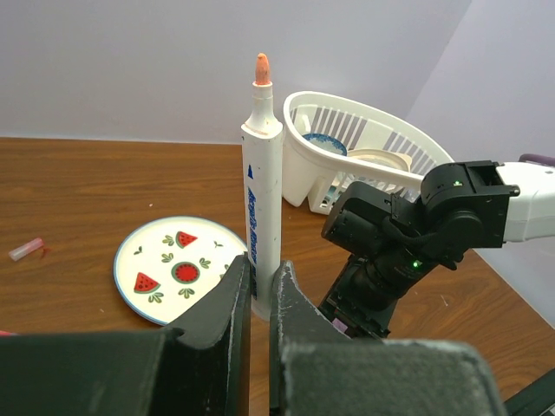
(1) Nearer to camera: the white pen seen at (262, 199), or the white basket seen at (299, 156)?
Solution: the white pen
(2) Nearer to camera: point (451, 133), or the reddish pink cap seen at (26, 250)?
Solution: the reddish pink cap seen at (26, 250)
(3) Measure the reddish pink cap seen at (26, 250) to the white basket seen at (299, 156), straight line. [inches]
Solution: 17.5 in
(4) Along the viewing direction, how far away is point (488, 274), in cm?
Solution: 76.0 cm
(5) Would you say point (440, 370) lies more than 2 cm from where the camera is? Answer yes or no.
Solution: yes
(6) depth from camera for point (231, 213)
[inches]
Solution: 25.4 in
